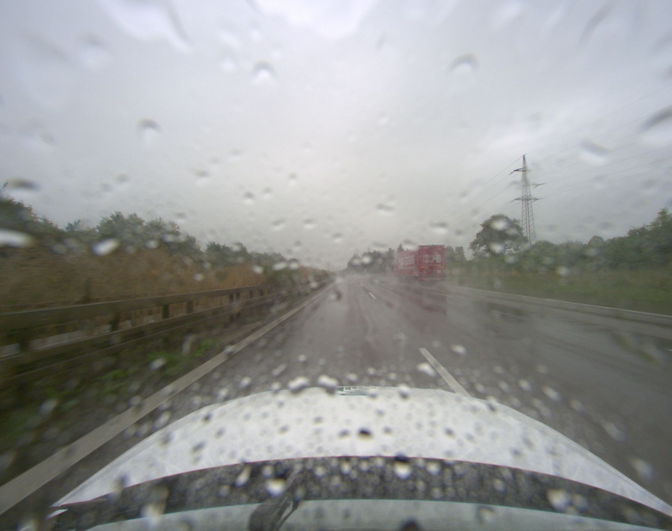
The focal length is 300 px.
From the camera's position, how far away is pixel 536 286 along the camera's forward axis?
22.6 m

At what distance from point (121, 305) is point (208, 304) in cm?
448

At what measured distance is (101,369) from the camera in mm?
4732

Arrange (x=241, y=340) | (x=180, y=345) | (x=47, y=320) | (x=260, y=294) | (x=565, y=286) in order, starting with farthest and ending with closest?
(x=565, y=286) > (x=260, y=294) > (x=241, y=340) > (x=180, y=345) > (x=47, y=320)

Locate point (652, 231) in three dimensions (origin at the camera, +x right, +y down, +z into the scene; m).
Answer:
(21.70, -2.28, 20.12)

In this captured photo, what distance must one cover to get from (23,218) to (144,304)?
35.0 meters

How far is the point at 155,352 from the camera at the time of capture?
539 cm

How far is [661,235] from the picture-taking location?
767 inches

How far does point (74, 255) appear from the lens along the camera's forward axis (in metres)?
6.07

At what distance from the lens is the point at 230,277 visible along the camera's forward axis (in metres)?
10.2

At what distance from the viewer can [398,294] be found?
28.5 m

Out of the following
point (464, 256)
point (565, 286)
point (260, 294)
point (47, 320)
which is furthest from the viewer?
point (464, 256)

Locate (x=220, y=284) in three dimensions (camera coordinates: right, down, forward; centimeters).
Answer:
(-379, 62, 1019)

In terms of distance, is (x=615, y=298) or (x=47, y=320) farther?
(x=615, y=298)

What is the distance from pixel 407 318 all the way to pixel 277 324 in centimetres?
2066

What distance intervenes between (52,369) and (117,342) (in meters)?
1.06

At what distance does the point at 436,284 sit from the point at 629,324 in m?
20.4

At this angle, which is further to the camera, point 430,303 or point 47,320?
point 430,303

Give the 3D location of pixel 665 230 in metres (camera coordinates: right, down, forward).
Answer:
(21.54, -2.25, 19.16)

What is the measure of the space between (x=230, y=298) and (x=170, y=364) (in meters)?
4.80

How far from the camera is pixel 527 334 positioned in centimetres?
683

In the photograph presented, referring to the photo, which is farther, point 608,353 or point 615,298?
point 615,298

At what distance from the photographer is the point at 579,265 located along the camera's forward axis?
24.3 metres
